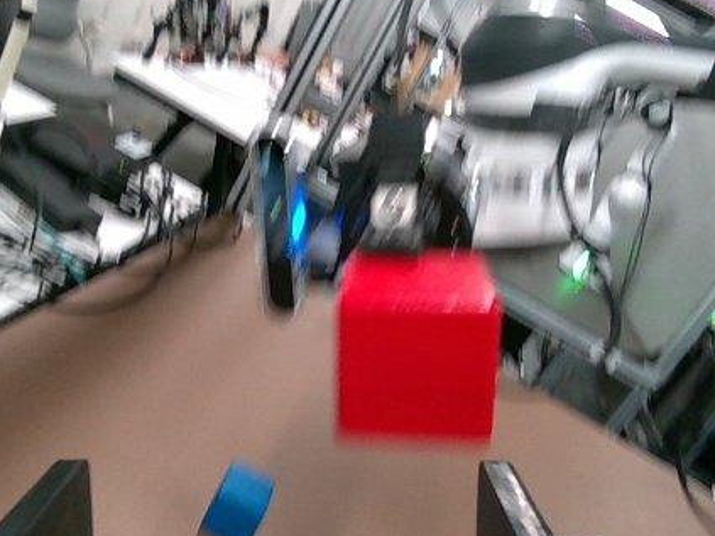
Question: Which is the more distant of the spot at <639, 82> and the blue block at <240, 506>?
[A] the blue block at <240, 506> [B] the spot at <639, 82>
Answer: A

Question: Which is the more distant of the red block at <414, 345> and the spot at <372, 239>?
[A] the spot at <372, 239> [B] the red block at <414, 345>
Answer: A

Question: Which is the more distant of the spot at <448, 477> and the spot at <300, 235>?
[A] the spot at <300, 235> [B] the spot at <448, 477>
Answer: B

Question: Which is the more distant of the spot at <70, 171> and the spot at <374, 345>?
[A] the spot at <374, 345> [B] the spot at <70, 171>
Answer: B

Question: What's the distance to the spot at <205, 416> from the camera position?
[A] 1188mm [B] 785mm
Answer: B

